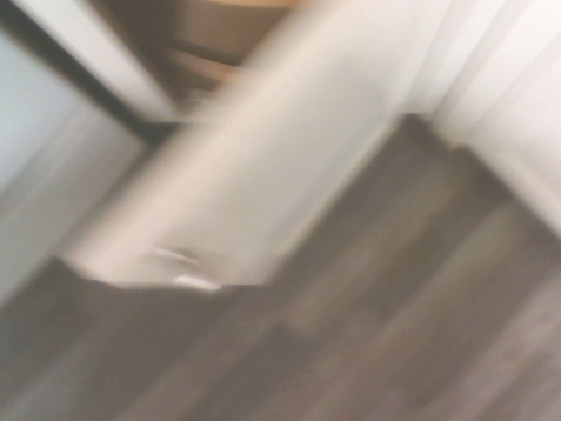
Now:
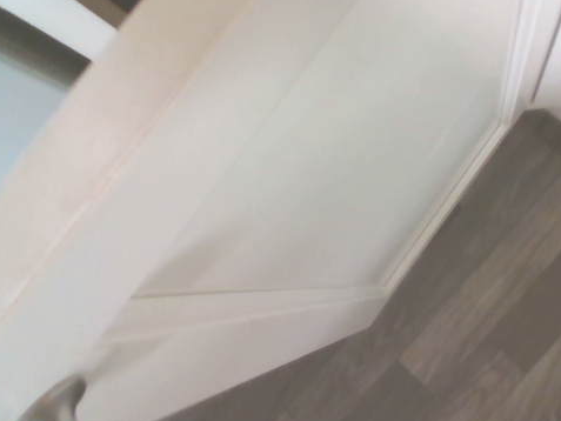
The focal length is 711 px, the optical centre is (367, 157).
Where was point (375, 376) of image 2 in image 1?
[260, 328]
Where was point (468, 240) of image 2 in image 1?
[346, 216]
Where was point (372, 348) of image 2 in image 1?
[259, 304]
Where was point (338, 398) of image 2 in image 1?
[226, 345]
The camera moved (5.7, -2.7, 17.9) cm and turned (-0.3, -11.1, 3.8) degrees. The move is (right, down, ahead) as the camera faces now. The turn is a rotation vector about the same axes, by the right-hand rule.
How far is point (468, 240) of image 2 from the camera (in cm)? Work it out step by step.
Match in image 1: (346, 216)
Lens distortion: small
With the camera's turn undone = (346, 216) rotated by (0.3, 11.1, -3.8) degrees = (489, 210)
Parallax in y = 210 - 240 = -30 px
Pixels from centre = 210 - 157 = 53 px
Depth = (focal length × move down - pixels from centre × move ahead) / parallax = (711 × (-2.7) - 53 × 17.9) / (-30) = (-1919.7 - 948.7) / (-30) = -2868.4 / (-30) = 95.6 cm
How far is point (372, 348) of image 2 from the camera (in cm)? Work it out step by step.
Match in image 1: (259, 304)
Lens distortion: small
With the camera's turn undone = (259, 304) rotated by (0.3, 11.1, -3.8) degrees = (407, 301)
Parallax in y = 301 - 348 = -47 px
Pixels from centre = 301 - 157 = 144 px
Depth = (focal length × move down - pixels from centre × move ahead) / parallax = (711 × (-2.7) - 144 × 17.9) / (-47) = (-1919.7 - 2577.6) / (-47) = -4497.3 / (-47) = 95.7 cm
